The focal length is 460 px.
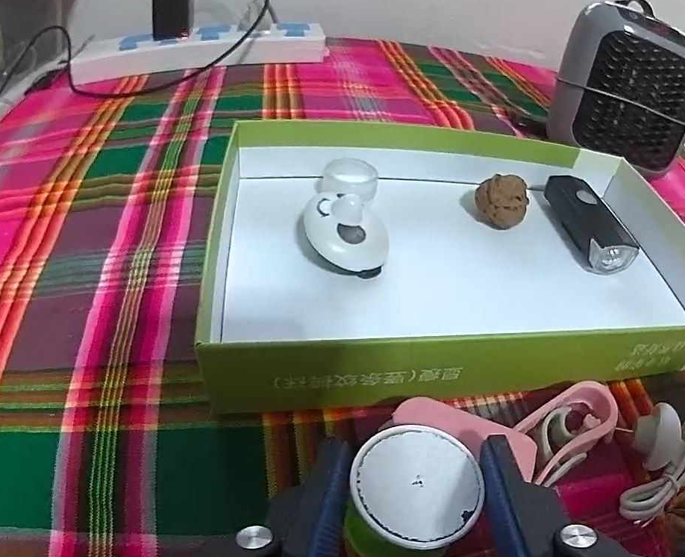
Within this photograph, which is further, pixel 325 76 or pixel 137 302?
pixel 325 76

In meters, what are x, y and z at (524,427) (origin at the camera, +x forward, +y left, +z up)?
(0.131, -0.057, -0.047)

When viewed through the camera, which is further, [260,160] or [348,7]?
[348,7]

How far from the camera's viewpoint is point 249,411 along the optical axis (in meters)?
0.142

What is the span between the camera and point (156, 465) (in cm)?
13.0

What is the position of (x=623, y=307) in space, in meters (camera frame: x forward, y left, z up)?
(0.198, -0.139, -0.012)

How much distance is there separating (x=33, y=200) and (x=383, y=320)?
21.6 cm

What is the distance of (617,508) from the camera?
0.409 ft

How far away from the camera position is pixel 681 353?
0.513 ft

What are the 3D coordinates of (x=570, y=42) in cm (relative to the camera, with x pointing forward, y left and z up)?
(27.2, -15.5, 17.8)

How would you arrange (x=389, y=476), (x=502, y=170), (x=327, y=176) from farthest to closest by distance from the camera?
(x=502, y=170) → (x=327, y=176) → (x=389, y=476)

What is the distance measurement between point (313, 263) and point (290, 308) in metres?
0.028

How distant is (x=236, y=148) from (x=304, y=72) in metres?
0.207

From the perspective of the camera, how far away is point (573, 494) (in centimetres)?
12.9

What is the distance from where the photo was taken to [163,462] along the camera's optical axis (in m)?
0.131

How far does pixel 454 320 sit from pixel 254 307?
8.0 centimetres

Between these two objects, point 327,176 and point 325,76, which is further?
point 325,76

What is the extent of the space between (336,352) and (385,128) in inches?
5.83

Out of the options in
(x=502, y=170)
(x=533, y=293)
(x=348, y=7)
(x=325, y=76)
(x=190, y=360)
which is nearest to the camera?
(x=190, y=360)

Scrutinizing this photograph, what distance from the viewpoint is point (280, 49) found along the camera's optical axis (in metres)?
0.397

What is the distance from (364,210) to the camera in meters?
0.200

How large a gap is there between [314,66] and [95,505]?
0.394 metres

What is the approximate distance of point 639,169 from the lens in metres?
0.298
